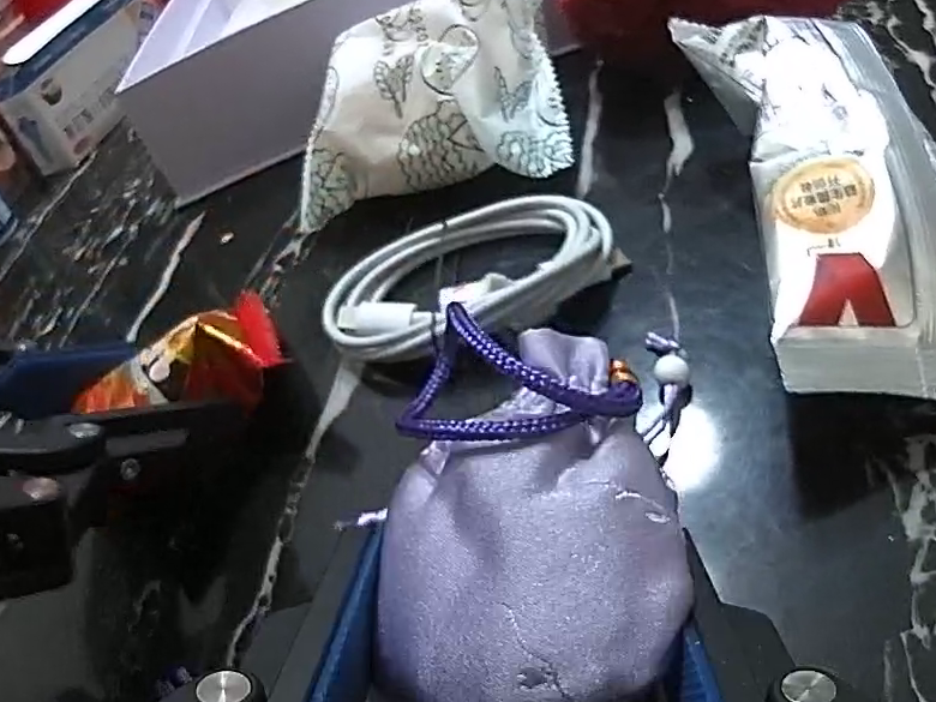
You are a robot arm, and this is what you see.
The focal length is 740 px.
> Give me the width of the patterned cloth pouch at (442, 91), please. Report lengths in cm.
about 7.5cm
> Where along the depth axis is the patterned cloth pouch at (442, 91), counting from the camera? Report lengths in cm.
about 20.6cm
> Looking at this photo, what's the depth of the box at (54, 91)? Report lengths in cm.
about 34.4cm
